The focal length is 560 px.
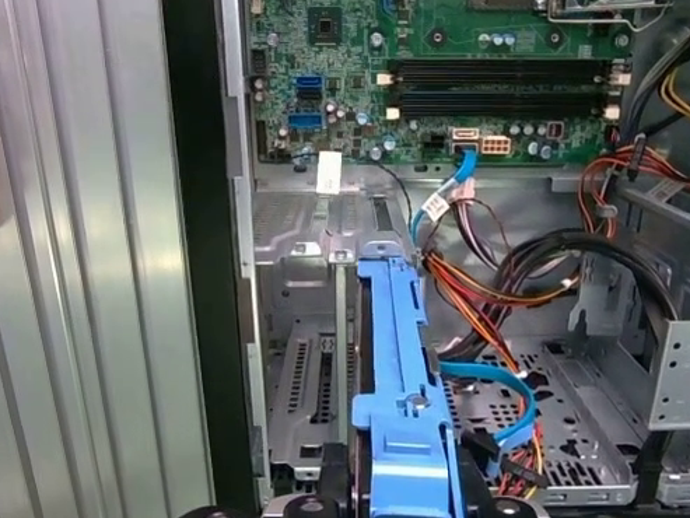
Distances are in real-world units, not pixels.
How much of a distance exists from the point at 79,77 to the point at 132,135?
0.163ft

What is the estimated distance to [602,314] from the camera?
0.37m

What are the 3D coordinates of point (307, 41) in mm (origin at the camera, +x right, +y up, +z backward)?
(-24, 138, -349)

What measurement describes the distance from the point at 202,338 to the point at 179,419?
0.838 ft

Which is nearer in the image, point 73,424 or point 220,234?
point 220,234

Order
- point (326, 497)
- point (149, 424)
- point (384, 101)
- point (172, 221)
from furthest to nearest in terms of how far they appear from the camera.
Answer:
point (149, 424)
point (172, 221)
point (384, 101)
point (326, 497)

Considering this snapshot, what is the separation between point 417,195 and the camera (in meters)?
0.38

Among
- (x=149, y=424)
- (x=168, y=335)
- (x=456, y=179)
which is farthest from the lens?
(x=149, y=424)

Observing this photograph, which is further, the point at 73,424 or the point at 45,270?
the point at 73,424

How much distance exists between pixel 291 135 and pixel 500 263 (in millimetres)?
174

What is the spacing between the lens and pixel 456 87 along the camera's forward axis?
35.6 cm

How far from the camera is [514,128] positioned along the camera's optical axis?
1.169ft

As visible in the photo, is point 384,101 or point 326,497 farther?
point 384,101

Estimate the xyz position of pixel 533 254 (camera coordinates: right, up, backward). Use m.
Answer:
(0.124, 0.003, -0.359)

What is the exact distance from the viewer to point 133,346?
445mm

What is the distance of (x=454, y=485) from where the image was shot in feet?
0.38

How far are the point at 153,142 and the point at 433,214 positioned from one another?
0.20 metres

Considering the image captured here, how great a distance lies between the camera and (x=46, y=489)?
1.606ft

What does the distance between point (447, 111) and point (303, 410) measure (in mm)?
209

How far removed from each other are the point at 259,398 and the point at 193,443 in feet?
0.81

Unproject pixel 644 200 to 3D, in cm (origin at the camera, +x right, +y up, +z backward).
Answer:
(18.0, 3.5, -32.6)

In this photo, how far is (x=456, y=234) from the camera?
39.7 centimetres

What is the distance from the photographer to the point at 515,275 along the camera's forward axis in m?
0.36
